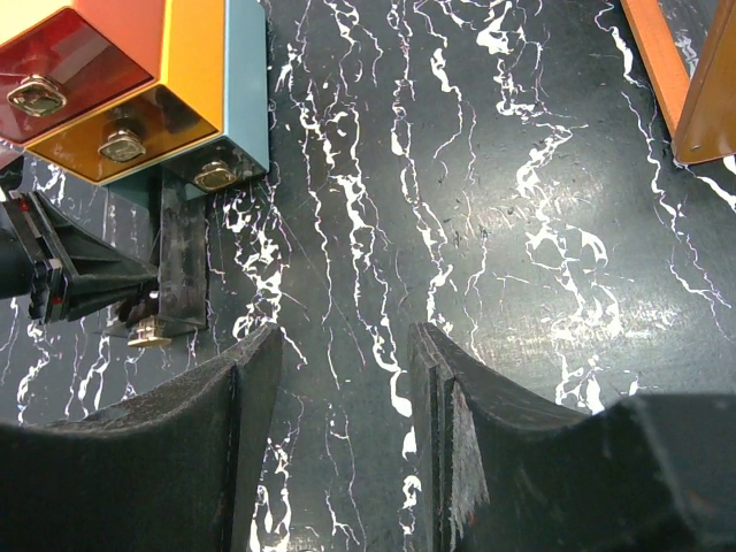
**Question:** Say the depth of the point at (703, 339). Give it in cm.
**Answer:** 28.6

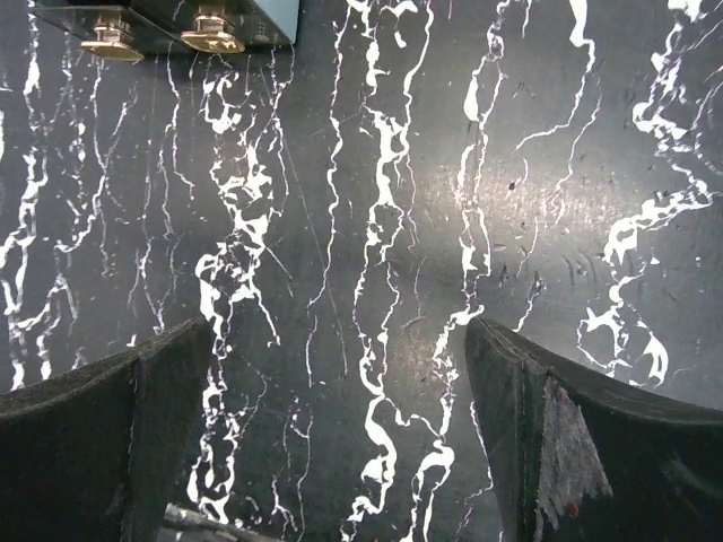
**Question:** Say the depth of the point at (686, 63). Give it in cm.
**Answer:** 25.0

